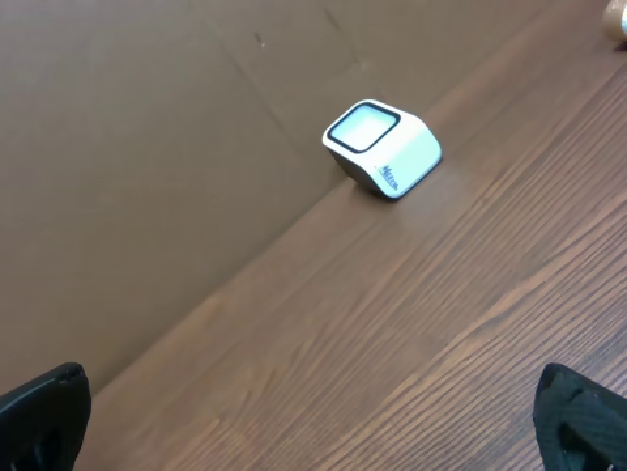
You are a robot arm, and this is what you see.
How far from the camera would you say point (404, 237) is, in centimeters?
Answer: 43 cm
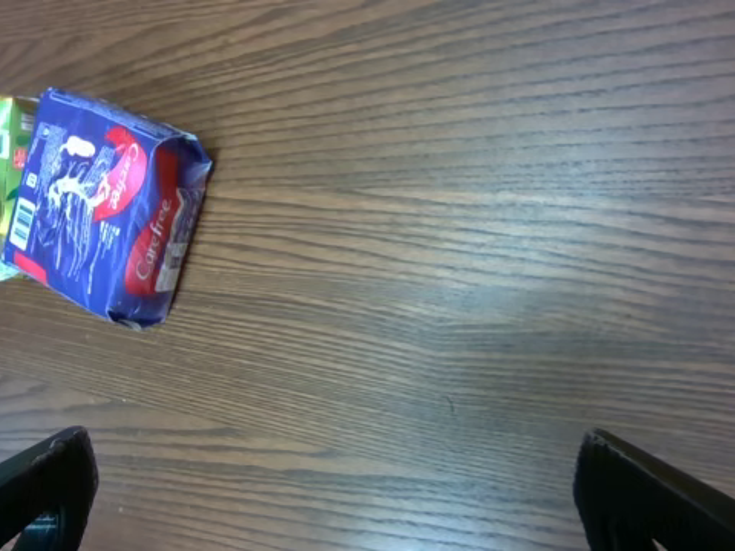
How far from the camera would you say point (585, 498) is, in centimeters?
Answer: 9 cm
